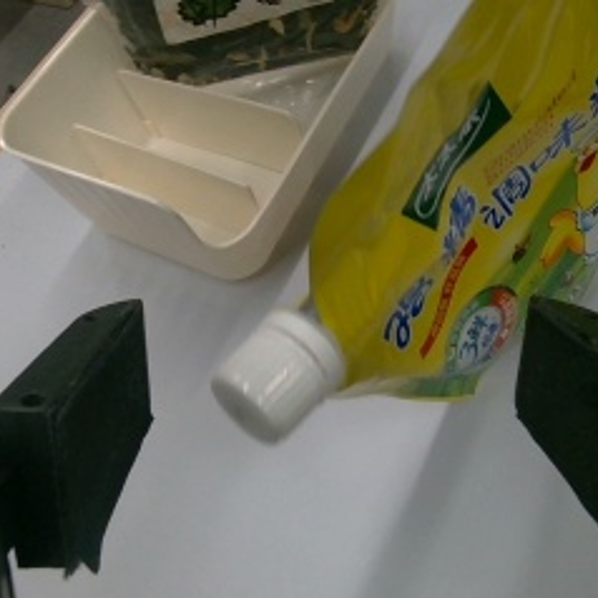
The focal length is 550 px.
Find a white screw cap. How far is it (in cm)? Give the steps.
Pixel: (280, 375)
Endpoints: (236, 419), (325, 330)
Span in the image = √((325 - 236)² + (419 - 330)²) = 126 px
Physical span ≈ 2.5 cm
Depth = focal length · physical span / span in the image = 550 · 2.5 / 126 = 10.9 cm
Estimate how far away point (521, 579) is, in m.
0.23
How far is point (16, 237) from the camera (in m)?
0.37
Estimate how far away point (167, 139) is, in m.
0.38
